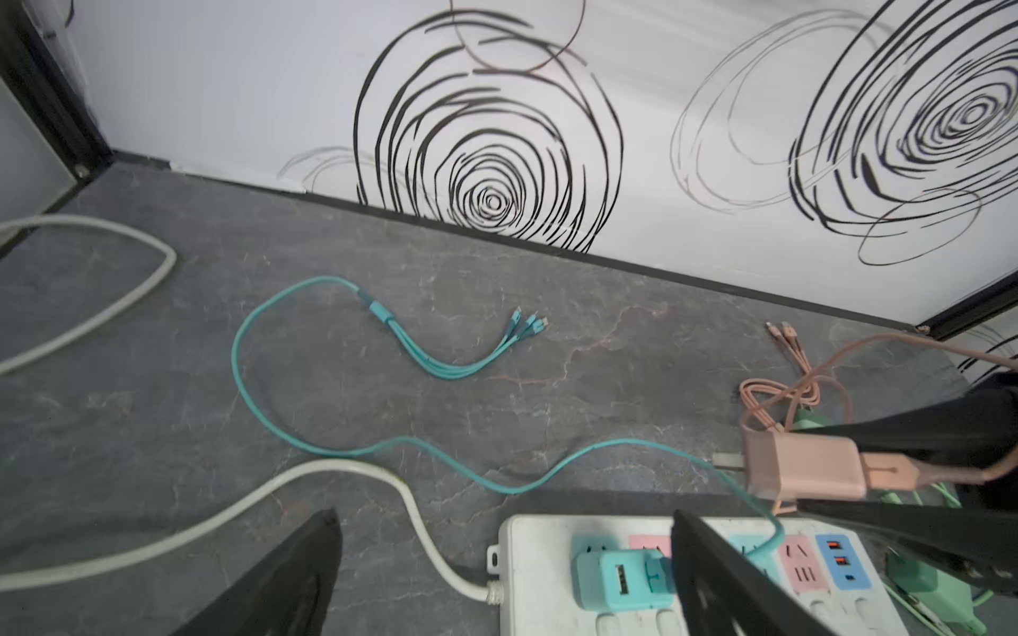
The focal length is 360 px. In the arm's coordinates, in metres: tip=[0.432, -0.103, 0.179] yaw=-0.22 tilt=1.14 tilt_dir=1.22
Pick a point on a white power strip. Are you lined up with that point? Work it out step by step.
White power strip: pixel (542, 541)
Spot straight below the gripper: (430, 575)
Offset right in the image ≈ 0.067 m
Offset up in the image ≈ 0.016 m
Image right, in the arm's axes = (cos(yaw), sin(yaw)) = (cos(-0.22), sin(-0.22)) = (0.976, -0.218)
Image up, in the arm's axes = (-sin(yaw), cos(yaw)) = (0.218, 0.976)
Move = offset right · image right + offset up · image up = 0.067 · (0.976, -0.218) + 0.016 · (0.218, 0.976) = (0.069, 0.001) m
Target = tip + move = (0.432, -0.103) + (0.069, 0.001) = (0.501, -0.102) m
Length of the move = √(0.069² + 0.001²) = 0.069 m
Lined up (within 0.02 m)? 0.069 ≥ 0.02, so no
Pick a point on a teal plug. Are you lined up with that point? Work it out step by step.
Teal plug: pixel (623, 579)
Spot straight below the gripper: (430, 575)
Offset right in the image ≈ 0.094 m
Offset up in the image ≈ -0.005 m
Image right, in the arm's axes = (cos(yaw), sin(yaw)) = (cos(-0.22), sin(-0.22)) = (0.976, -0.218)
Image up, in the arm's axes = (-sin(yaw), cos(yaw)) = (0.218, 0.976)
Move = offset right · image right + offset up · image up = 0.094 · (0.976, -0.218) + (-0.005) · (0.218, 0.976) = (0.091, -0.025) m
Target = tip + move = (0.432, -0.103) + (0.091, -0.025) = (0.523, -0.128) m
Length of the move = √(0.091² + (-0.025)²) = 0.094 m
Lined up (within 0.02 m)? 0.094 ≥ 0.02, so no
